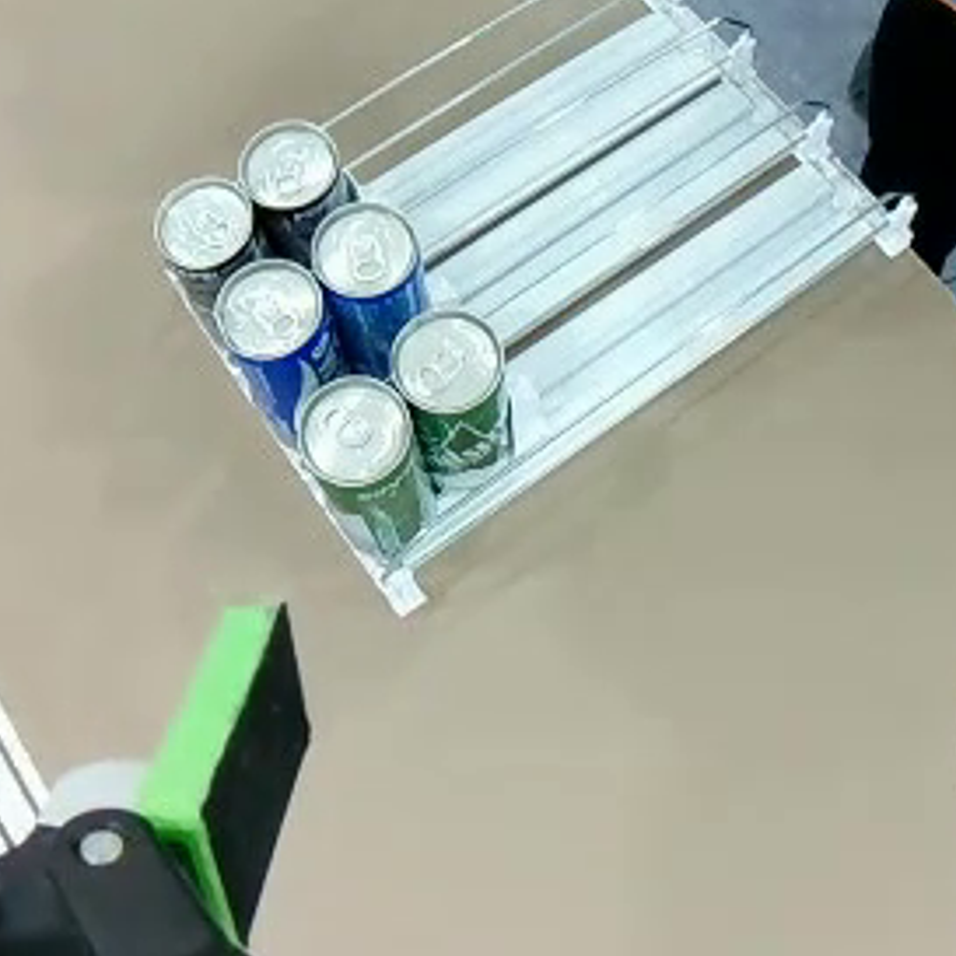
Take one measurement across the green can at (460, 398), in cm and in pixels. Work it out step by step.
Actual size ≈ 4.5 cm
Opposite edges: (407, 405), (505, 393)
Apparent size = √((505 - 407)² + (405 - 393)²) = 99 px
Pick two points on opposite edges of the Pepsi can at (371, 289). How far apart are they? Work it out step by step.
Actual size ≈ 4.6 cm
Opposite edges: (330, 303), (423, 272)
Apparent size = √((423 - 330)² + (303 - 272)²) = 98 px
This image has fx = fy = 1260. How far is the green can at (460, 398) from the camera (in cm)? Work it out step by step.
Depth = focal length · actual size / apparent size = 1260 · 4.5 / 99 = 57.3 cm
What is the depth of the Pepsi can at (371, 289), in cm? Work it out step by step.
Depth = focal length · actual size / apparent size = 1260 · 4.6 / 98 = 59.1 cm
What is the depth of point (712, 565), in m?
0.676
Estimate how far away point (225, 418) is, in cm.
70.2
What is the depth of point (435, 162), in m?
0.773
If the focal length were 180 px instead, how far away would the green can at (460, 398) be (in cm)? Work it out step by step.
Depth = focal length · actual size / apparent size = 180 · 4.5 / 99 = 8.2 cm
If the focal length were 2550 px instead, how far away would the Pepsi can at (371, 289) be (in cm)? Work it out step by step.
Depth = focal length · actual size / apparent size = 2550 · 4.6 / 98 = 119.7 cm
